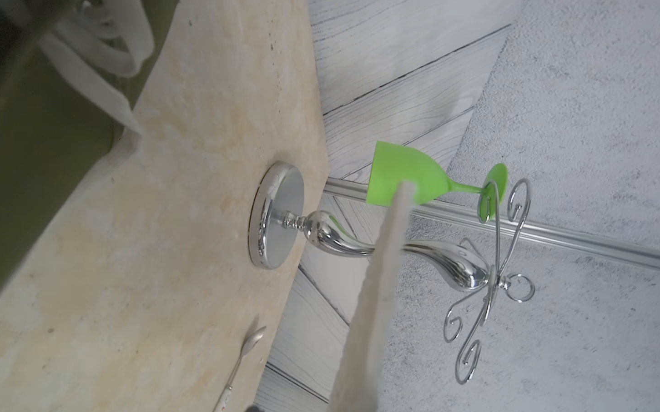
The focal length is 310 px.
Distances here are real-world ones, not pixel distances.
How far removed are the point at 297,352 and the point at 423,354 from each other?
274mm

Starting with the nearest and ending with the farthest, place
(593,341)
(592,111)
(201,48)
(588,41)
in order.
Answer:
(201,48) < (588,41) < (592,111) < (593,341)

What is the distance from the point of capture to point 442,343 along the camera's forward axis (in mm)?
671

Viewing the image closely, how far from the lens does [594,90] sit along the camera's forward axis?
0.567 m

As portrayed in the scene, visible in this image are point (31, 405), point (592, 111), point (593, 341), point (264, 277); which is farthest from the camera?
point (593, 341)

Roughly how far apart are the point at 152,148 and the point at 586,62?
648 mm

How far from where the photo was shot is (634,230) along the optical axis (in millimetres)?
684

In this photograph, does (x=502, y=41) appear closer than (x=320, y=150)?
Yes

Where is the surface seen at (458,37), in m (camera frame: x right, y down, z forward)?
(0.181, -0.225, 0.491)

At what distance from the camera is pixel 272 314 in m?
0.599

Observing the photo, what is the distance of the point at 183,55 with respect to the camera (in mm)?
224

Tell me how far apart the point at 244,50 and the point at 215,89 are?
0.060 m

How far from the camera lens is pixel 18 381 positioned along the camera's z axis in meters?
0.141

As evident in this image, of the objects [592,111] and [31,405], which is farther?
[592,111]

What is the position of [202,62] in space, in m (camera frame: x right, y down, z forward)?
(-0.102, -0.106, 0.245)

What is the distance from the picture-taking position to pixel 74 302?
0.548 ft

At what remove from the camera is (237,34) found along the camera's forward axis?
28.7 cm

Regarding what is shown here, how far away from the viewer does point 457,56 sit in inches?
20.32

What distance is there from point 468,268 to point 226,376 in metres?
0.359

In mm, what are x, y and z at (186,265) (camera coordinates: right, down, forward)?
(-136, 53, 273)

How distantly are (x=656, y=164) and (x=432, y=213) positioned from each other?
14.52 inches

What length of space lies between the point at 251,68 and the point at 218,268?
205mm
